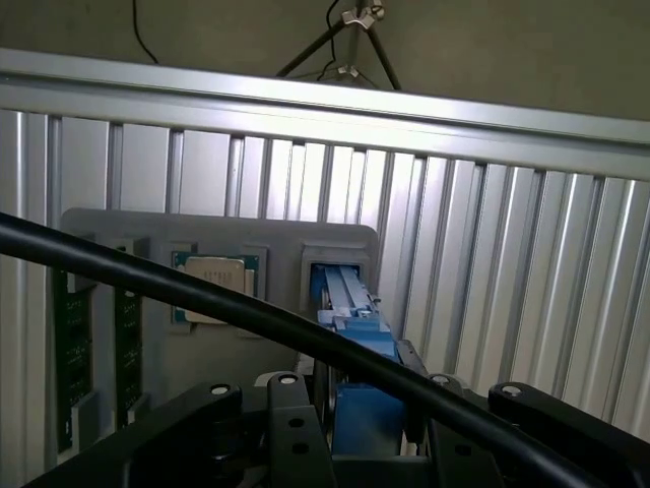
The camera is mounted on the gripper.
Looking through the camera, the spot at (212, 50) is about 109cm away.
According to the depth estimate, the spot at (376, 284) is 27cm from the camera.
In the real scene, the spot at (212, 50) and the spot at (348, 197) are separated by 102cm, point to point.
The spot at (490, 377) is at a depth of 28cm.
